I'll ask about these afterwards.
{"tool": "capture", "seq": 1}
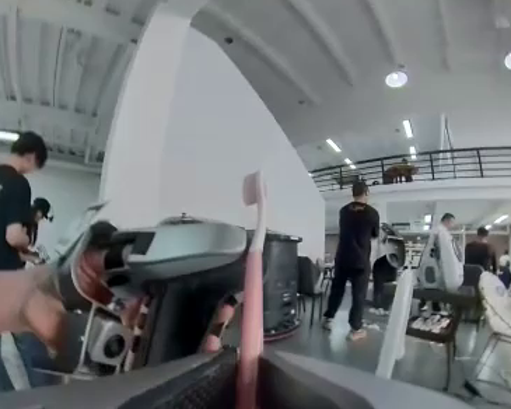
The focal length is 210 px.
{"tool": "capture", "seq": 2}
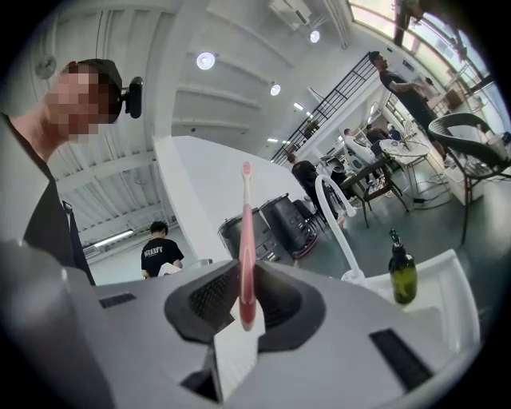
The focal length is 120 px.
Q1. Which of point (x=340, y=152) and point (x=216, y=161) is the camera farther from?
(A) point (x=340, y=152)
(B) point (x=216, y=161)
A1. A

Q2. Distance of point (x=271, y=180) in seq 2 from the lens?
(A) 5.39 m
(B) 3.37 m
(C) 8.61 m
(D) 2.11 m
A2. B

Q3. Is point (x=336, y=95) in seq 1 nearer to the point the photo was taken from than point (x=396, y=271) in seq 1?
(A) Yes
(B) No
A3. B

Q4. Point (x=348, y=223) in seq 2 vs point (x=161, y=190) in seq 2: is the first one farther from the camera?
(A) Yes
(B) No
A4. B

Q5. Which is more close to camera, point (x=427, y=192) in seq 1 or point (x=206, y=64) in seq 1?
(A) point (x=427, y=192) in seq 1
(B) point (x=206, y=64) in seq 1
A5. B

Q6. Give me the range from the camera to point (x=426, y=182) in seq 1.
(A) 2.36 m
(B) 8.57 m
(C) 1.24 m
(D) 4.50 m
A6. D

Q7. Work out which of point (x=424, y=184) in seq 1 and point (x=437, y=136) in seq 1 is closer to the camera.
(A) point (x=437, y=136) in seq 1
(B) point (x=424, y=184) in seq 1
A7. B

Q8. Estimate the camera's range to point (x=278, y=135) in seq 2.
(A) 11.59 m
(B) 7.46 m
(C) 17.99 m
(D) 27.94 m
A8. B

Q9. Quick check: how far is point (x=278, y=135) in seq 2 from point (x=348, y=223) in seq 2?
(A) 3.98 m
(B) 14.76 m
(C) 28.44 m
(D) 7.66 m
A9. D

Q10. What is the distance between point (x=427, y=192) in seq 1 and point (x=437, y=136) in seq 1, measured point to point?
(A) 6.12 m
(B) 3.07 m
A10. B

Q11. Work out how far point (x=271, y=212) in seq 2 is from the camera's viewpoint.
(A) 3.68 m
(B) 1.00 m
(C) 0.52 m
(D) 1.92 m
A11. D

